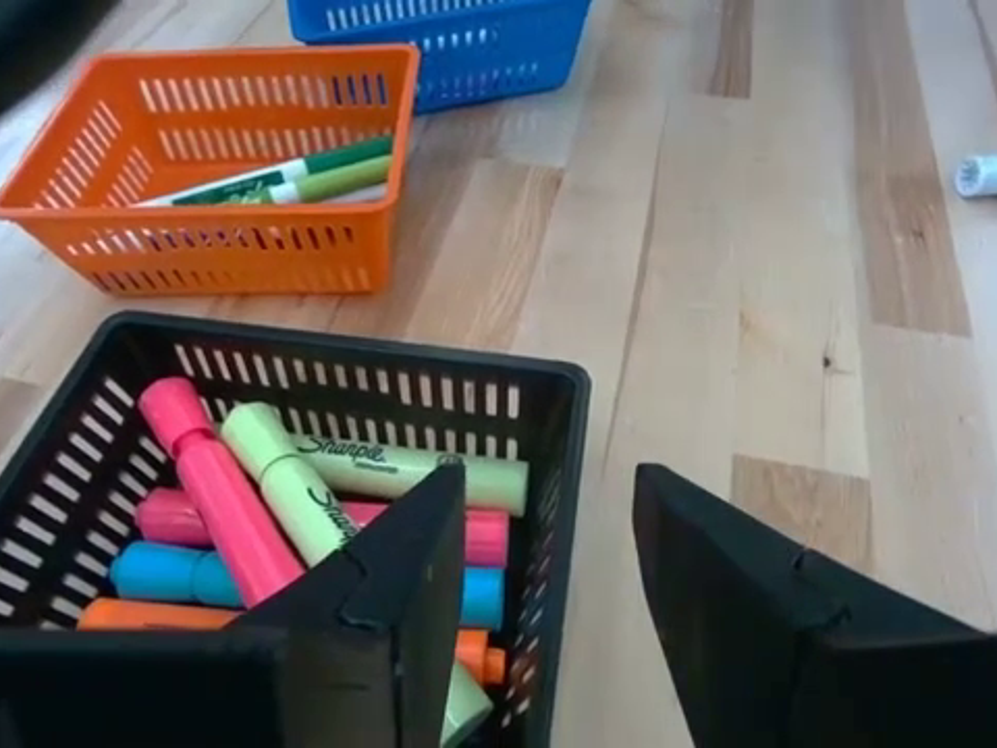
In the left-right direction, the pink highlighter seen at <254, 549> is displaced from the claw by 8 centimetres left.
In the left-right direction, the orange tray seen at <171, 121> is displaced from the claw by 17 centimetres left.
The pink highlighter seen at <254, 549> lies at roughly 18 centimetres from the camera.
In the pointing direction, the distance still to close between the jaws and the orange tray is 25 centimetres.
